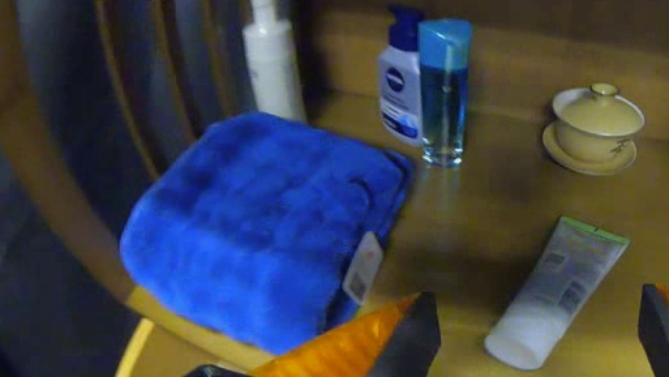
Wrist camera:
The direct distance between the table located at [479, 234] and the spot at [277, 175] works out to 156 millimetres.
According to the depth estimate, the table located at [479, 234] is 307 millimetres from the camera.
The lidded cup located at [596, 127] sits 288 millimetres from the camera.
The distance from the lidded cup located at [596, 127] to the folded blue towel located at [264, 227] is 265 millimetres.
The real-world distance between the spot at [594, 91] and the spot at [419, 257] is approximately 212 millimetres.
